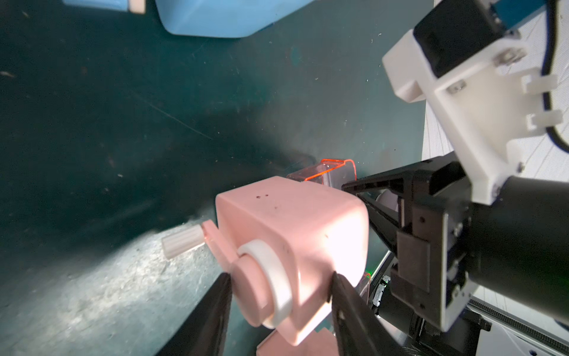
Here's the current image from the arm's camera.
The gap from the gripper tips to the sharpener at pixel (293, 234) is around 1.2in.
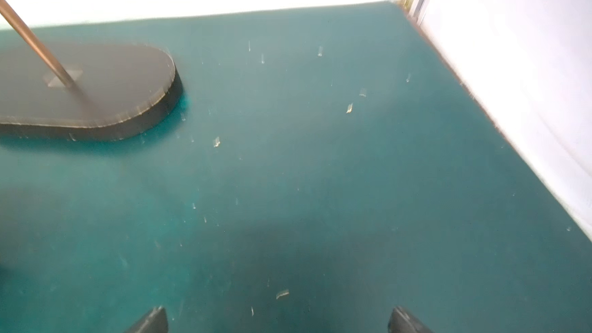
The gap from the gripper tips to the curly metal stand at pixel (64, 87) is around 11.6in.
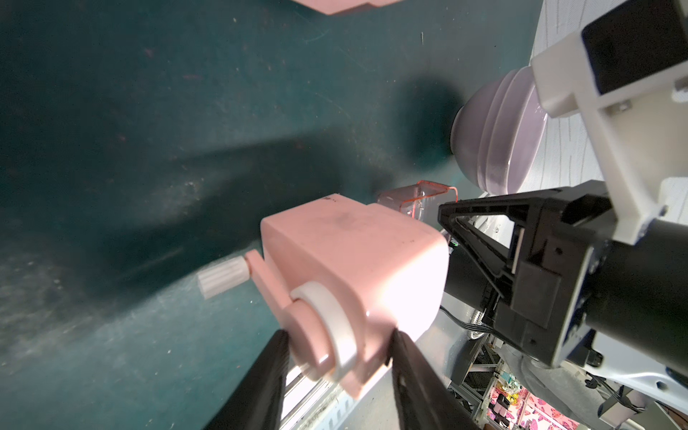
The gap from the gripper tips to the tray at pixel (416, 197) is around 4.8in.
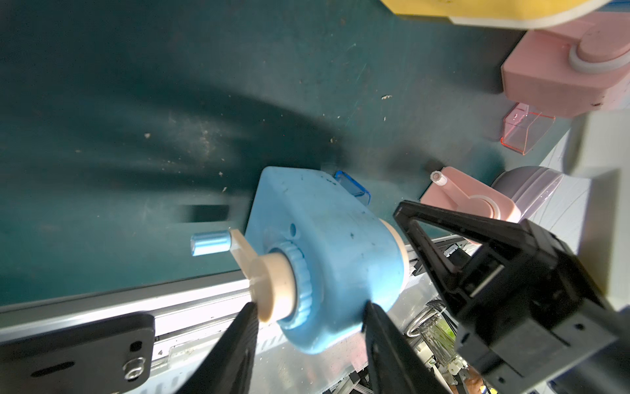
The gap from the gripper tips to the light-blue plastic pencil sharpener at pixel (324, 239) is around 1.4in.
